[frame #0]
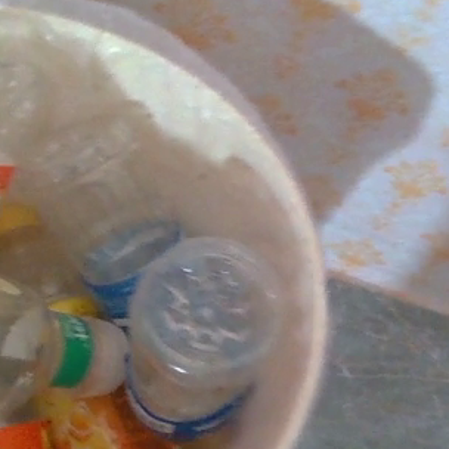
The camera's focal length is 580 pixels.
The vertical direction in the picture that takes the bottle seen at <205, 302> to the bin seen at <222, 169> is up.
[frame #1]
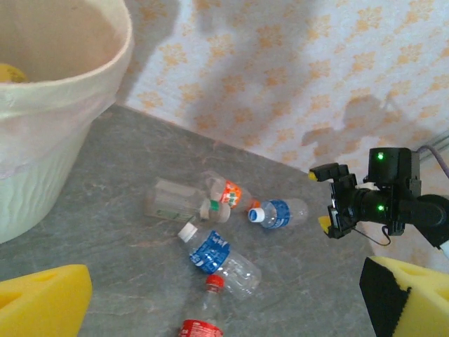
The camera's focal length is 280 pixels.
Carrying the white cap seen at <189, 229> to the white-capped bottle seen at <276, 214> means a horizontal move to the right in the frame.
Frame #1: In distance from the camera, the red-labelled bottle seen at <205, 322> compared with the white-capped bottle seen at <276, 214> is closer.
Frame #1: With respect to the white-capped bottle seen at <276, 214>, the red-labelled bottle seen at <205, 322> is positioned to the left in the frame.
